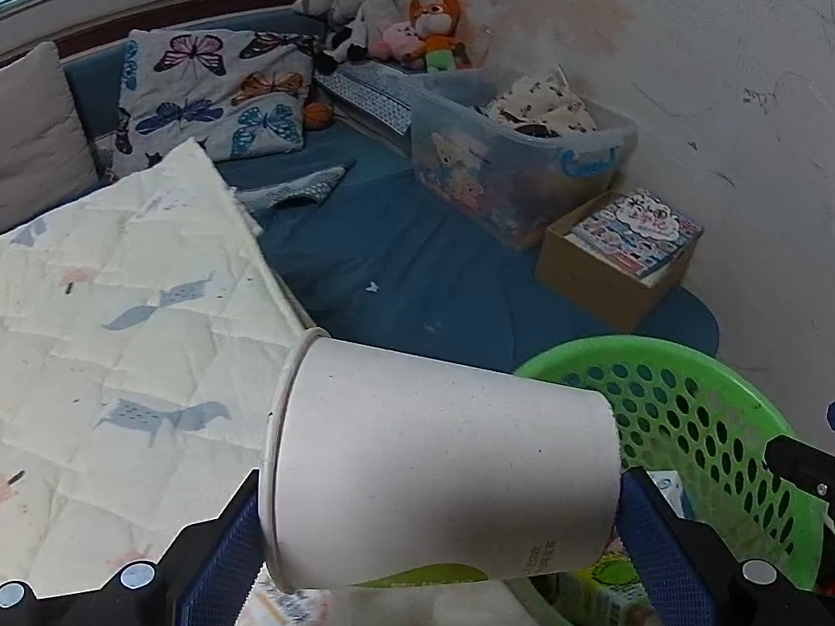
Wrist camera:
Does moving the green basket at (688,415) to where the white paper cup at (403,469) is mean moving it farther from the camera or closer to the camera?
Closer
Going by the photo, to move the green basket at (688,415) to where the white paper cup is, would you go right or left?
Left
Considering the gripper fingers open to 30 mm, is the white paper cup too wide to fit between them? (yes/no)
Yes
